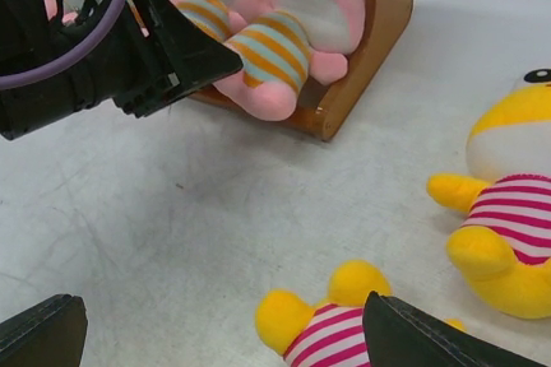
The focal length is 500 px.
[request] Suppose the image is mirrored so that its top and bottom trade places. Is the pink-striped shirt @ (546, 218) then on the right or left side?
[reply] Right.
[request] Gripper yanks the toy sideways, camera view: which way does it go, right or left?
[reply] Left.
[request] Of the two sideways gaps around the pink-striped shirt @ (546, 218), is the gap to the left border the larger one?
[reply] Yes.
